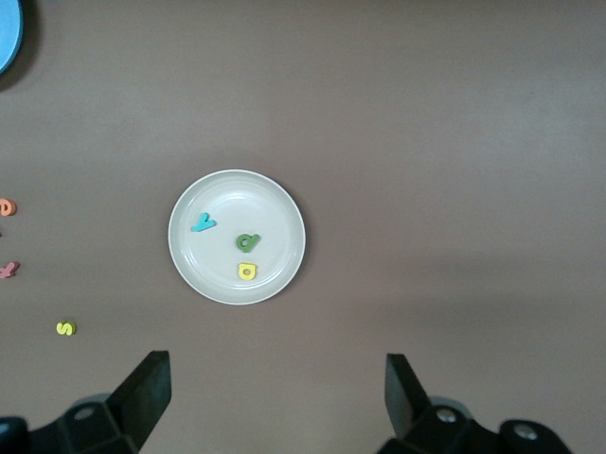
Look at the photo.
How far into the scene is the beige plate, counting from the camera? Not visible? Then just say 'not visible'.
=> ~54.0 cm
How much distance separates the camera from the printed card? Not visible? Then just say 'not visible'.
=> not visible
